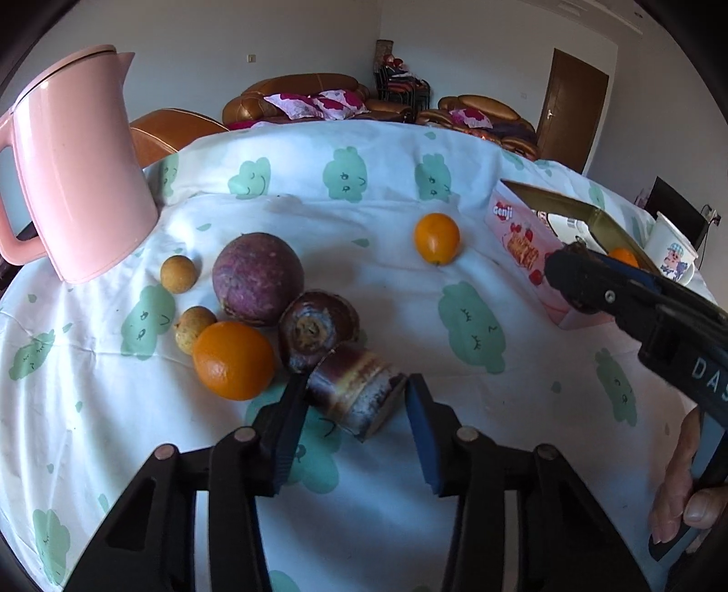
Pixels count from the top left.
(1) How far is point (487,453) from where the picture was taken?
Options: 6.5 centimetres | 10.9 centimetres | 18.2 centimetres | 3.9 centimetres
Solution: 6.5 centimetres
(2) Estimate how far from the lens point (586,318) is.
Options: 8.6 centimetres | 4.7 centimetres | 15.7 centimetres | 2.6 centimetres
Solution: 15.7 centimetres
(3) Okay, how far behind point (457,442) does point (327,107) sit?
Options: 397.5 centimetres | 815.4 centimetres | 193.7 centimetres
Solution: 193.7 centimetres
(4) point (576,319) or point (156,166) nearer to camera
Options: point (156,166) | point (576,319)
Solution: point (576,319)
